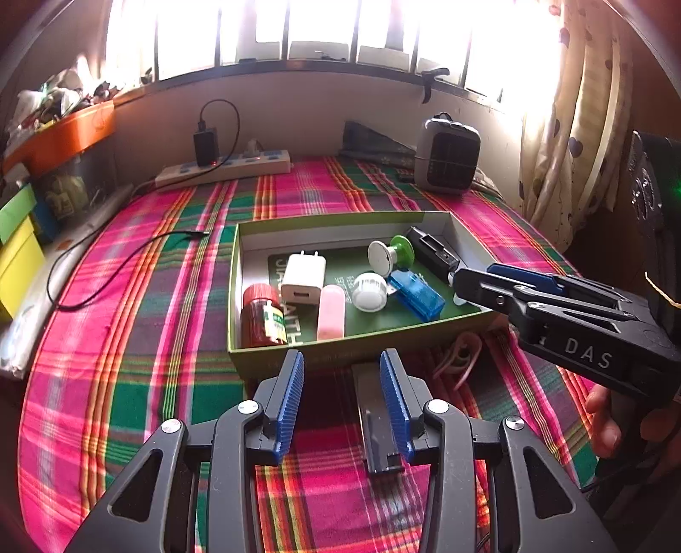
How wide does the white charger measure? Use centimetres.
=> 3.2 centimeters.
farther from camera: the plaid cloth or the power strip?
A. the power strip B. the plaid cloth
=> A.
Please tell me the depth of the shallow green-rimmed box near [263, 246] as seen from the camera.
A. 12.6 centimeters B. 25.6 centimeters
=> B.
